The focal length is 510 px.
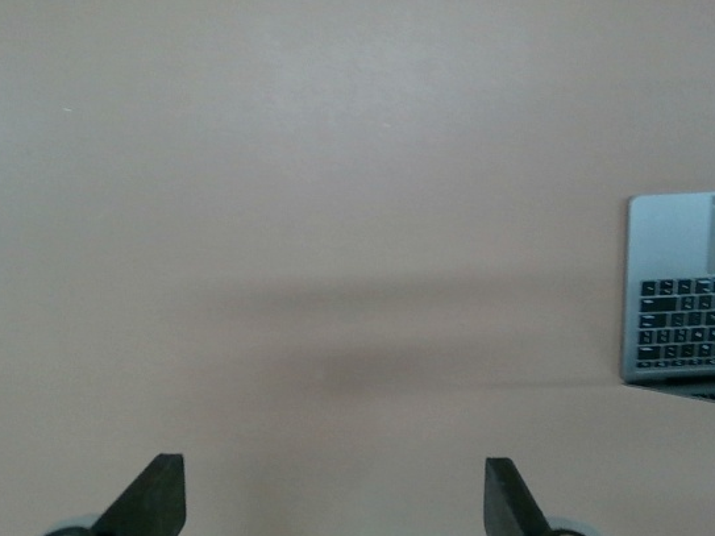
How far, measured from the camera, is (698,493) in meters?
0.585

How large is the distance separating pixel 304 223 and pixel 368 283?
0.094 meters

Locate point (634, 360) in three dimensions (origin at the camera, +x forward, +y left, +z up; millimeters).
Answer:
(554, -306, -102)

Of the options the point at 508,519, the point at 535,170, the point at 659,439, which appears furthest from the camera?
the point at 659,439

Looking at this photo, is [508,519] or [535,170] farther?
[535,170]

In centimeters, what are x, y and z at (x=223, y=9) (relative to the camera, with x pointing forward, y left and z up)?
(50.6, 13.2, 25.5)

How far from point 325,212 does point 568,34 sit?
299 millimetres

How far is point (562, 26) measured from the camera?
19.60 inches

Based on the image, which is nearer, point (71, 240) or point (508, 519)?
point (508, 519)

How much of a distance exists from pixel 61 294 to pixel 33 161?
14.4 cm

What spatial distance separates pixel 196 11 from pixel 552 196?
405 millimetres

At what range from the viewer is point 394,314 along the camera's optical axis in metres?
0.558

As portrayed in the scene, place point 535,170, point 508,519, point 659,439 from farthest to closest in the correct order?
point 659,439 > point 535,170 > point 508,519

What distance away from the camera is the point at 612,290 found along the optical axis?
54.5cm

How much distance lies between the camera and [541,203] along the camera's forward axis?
530mm

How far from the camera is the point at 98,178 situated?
21.34 inches

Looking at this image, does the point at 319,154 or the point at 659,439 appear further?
the point at 659,439

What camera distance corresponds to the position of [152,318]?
1.866 feet

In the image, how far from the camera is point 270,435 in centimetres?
59.0

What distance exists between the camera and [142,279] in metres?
0.561

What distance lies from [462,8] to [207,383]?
0.480m

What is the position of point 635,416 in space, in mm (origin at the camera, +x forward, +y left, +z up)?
(570, -318, -170)

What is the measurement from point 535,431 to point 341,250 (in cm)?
30.4
